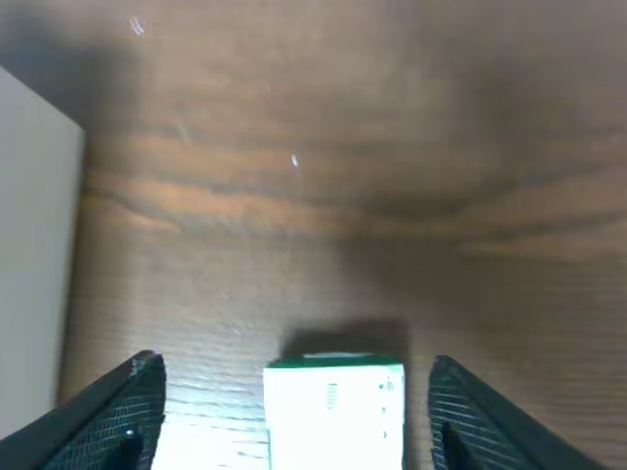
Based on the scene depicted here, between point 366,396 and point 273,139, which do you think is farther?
point 273,139

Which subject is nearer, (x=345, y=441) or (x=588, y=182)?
(x=345, y=441)

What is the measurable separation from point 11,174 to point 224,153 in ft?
0.315

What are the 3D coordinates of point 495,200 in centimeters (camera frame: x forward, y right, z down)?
(21.0, 8.8, -1.7)

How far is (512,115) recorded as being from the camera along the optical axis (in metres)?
0.218

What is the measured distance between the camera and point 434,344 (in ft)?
0.655

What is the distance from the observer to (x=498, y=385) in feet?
0.641

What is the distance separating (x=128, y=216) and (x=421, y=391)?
0.168 metres

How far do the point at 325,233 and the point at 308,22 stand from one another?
0.387ft

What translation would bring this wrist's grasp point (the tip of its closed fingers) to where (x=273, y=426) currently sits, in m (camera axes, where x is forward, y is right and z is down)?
(0.068, -0.010, 0.040)

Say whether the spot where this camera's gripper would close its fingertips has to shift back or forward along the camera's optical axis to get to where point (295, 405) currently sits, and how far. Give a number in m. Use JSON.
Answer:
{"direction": "forward", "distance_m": 0.069}

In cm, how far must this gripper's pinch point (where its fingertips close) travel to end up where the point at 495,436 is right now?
4.4

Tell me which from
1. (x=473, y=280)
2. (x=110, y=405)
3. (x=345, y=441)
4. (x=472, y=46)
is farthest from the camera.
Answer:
(x=472, y=46)

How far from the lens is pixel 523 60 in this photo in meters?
0.223

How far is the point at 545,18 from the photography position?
0.226 m

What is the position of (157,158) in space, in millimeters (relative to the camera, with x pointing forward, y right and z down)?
(222, -84, -41)

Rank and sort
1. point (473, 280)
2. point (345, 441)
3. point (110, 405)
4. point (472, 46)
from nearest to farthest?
point (110, 405) → point (345, 441) → point (473, 280) → point (472, 46)

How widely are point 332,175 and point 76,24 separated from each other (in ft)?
0.580

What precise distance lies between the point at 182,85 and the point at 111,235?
90 mm

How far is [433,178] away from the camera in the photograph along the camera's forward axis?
0.214 m

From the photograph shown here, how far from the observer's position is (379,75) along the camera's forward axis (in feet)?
0.737

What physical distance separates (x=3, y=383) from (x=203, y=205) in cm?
11.5

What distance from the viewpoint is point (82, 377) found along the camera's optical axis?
20.3cm

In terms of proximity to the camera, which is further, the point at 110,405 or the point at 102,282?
the point at 102,282

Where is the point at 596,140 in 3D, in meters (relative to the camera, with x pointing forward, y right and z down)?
(0.214, 0.138, -0.047)

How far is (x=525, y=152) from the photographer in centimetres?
21.4

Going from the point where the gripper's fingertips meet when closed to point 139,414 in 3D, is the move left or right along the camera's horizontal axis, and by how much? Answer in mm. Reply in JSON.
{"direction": "left", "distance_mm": 29}
